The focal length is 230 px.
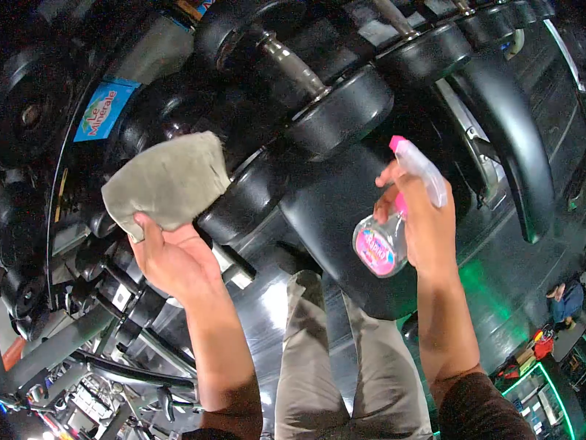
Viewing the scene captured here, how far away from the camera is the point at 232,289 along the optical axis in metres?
1.083

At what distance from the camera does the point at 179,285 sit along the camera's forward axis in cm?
21.4

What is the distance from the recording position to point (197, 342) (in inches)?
9.33

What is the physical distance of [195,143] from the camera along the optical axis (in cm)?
24.7

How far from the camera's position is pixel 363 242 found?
0.988ft

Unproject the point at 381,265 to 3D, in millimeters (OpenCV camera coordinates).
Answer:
(120, 61, 286)

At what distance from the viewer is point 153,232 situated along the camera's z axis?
0.224 metres

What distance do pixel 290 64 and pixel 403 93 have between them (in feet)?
1.842

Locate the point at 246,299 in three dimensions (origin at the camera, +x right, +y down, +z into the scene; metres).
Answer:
(-0.250, 0.423, 1.134)

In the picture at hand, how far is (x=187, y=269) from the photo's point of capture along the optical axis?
21.8 centimetres

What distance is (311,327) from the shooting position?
681mm

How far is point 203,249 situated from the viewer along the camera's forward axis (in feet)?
0.861

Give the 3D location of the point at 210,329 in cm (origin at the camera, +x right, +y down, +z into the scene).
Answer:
(-10.2, 13.1, 23.7)
